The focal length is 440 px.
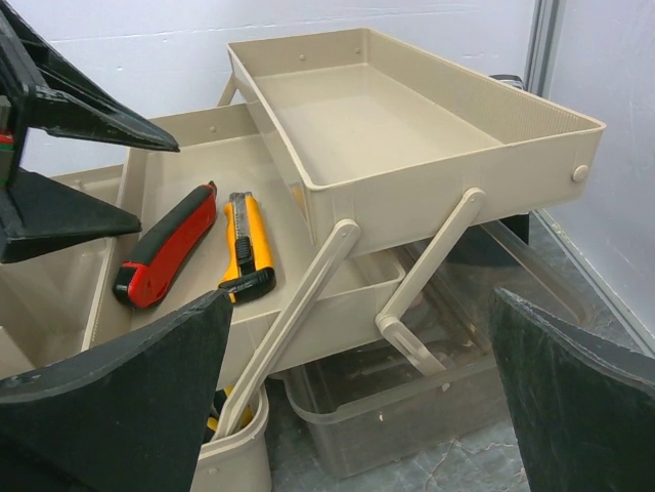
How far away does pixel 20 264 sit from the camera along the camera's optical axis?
421mm

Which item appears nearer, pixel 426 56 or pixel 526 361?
pixel 526 361

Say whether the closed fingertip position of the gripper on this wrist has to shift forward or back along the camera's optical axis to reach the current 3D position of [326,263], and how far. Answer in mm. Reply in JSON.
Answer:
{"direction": "forward", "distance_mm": 60}

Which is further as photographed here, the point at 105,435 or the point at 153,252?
the point at 153,252

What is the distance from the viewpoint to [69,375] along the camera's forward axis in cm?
8.2

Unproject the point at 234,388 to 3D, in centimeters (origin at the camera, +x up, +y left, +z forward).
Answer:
(-7.7, 4.9, 24.1)

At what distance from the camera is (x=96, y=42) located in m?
0.61

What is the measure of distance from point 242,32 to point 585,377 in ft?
2.05

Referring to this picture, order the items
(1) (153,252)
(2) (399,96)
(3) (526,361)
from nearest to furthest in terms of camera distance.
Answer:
(3) (526,361)
(1) (153,252)
(2) (399,96)

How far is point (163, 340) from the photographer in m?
0.10

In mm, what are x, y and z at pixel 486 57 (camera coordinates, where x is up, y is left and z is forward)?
(270, -229, 618)

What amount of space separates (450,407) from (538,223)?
35.8cm

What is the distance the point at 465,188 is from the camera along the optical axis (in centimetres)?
21.5

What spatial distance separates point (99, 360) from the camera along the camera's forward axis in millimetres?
91

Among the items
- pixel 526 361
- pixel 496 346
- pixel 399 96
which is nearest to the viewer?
pixel 526 361

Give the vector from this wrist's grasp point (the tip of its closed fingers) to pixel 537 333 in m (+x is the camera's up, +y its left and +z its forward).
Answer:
(-0.003, -0.041, -0.046)

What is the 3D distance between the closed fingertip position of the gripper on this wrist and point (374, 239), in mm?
70

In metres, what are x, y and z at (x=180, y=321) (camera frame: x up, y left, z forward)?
(-0.019, 0.037, 0.114)

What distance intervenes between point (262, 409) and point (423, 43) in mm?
547

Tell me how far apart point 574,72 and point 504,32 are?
11.9cm

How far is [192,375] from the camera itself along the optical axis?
120 millimetres

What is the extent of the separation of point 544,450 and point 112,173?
568 mm

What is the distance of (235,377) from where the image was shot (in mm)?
241

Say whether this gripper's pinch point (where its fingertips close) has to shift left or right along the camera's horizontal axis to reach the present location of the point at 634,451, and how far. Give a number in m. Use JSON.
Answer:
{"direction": "right", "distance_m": 0.038}

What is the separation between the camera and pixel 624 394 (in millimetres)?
68

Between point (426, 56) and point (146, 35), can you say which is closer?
point (426, 56)

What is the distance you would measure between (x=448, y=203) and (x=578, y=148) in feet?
0.25
